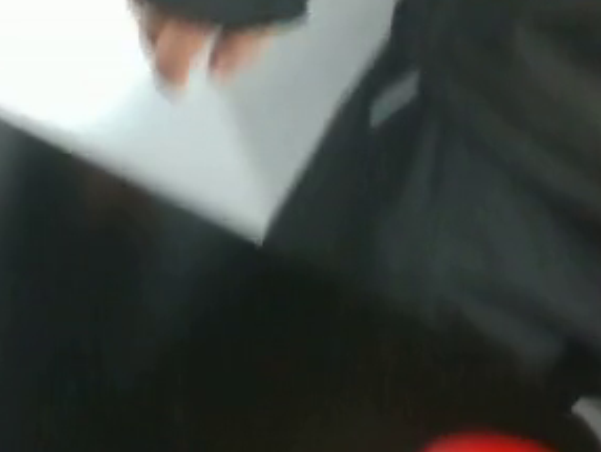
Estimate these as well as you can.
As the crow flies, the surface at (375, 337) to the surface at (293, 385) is 9 cm.
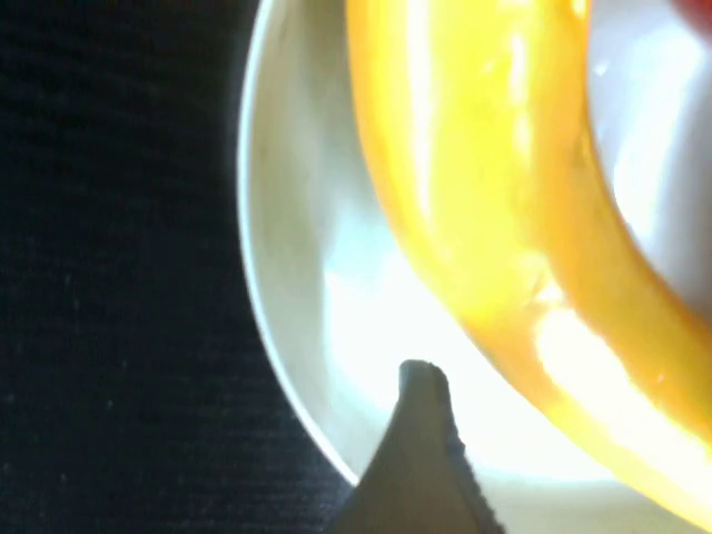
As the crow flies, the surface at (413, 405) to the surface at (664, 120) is 8 cm.
